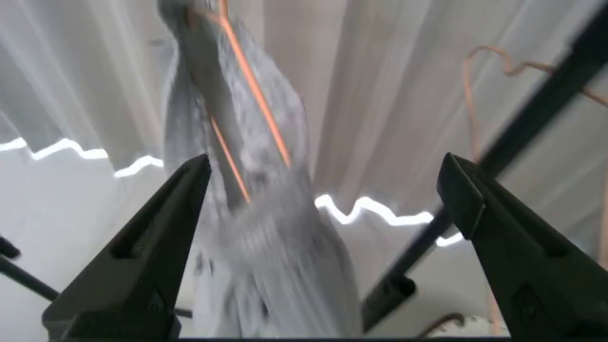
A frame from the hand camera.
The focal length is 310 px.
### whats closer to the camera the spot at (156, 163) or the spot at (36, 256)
The spot at (36, 256).

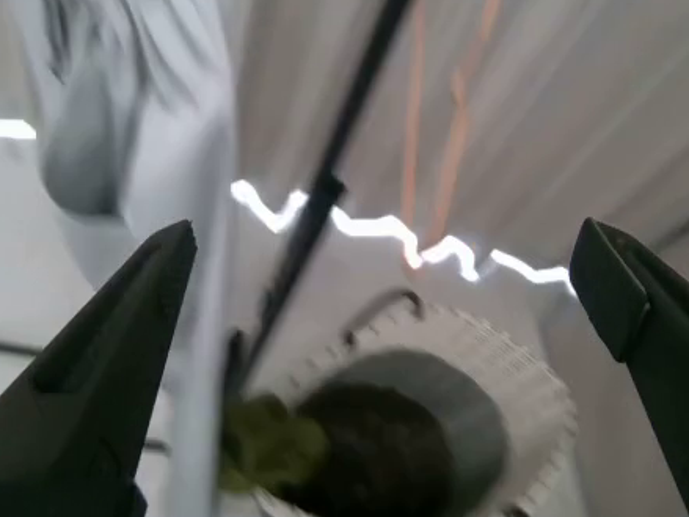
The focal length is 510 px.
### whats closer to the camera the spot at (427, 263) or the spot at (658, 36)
The spot at (658, 36).

